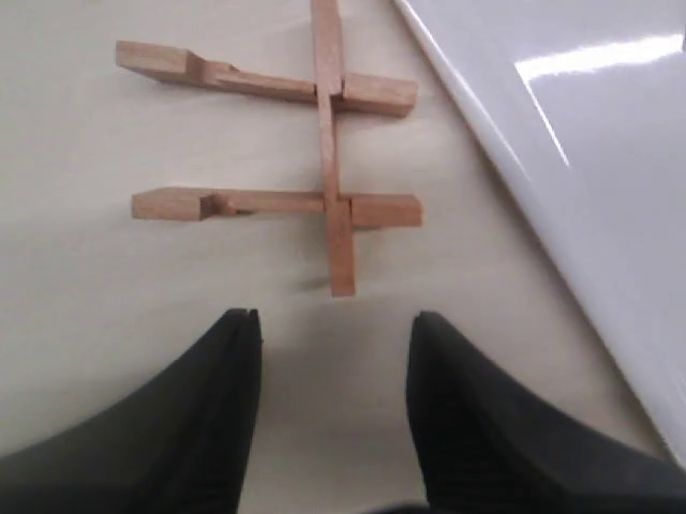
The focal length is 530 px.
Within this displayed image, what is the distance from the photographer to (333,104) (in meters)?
0.143

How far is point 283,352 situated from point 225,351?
0.068m

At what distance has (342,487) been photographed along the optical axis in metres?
0.162

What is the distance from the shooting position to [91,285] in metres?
0.160

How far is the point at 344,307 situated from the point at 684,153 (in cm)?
10.3

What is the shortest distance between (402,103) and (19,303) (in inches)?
5.07

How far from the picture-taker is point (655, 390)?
15.2 centimetres

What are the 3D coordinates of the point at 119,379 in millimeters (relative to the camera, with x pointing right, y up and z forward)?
(-68, -45, 163)

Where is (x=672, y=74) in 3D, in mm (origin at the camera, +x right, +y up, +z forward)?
(90, 43, 144)

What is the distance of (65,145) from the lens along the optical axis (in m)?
0.156

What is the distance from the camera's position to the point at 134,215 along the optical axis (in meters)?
0.134

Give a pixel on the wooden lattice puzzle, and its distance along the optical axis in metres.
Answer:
(332, 203), 0.135 metres

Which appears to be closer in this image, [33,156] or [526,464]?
[526,464]

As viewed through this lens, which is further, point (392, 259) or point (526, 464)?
point (392, 259)

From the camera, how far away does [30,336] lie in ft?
0.535

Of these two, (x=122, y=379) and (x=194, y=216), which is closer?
(x=194, y=216)

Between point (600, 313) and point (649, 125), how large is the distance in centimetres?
5.3

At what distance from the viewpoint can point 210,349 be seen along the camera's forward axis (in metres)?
0.094
